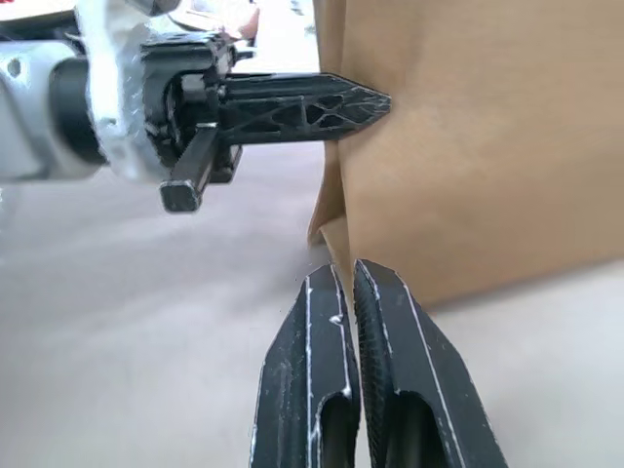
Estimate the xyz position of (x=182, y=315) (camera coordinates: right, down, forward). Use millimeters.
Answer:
(-65, 41, 196)

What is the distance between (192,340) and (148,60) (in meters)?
0.125

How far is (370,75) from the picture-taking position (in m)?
0.153

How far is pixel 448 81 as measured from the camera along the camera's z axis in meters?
0.146

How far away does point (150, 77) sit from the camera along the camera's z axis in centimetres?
15.0

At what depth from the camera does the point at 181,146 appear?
163 millimetres

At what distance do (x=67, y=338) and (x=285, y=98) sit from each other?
16.1 centimetres

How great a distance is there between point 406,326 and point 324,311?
0.015 meters

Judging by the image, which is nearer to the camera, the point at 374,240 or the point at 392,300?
the point at 392,300

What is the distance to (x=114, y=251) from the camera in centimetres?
24.6

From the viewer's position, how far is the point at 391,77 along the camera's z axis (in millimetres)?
151

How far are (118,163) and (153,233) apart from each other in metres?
0.104

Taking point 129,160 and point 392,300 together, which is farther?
point 129,160

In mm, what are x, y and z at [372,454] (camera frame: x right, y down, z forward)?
(11, 38, 65)

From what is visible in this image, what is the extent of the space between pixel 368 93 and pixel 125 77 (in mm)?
94

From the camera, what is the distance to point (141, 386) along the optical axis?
16.6cm

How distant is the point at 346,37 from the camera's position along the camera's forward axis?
5.75 inches

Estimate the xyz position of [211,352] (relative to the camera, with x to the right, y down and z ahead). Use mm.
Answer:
(-45, 54, 176)

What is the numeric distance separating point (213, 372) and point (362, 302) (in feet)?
0.369

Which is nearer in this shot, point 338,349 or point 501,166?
point 338,349

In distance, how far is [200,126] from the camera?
16.4cm
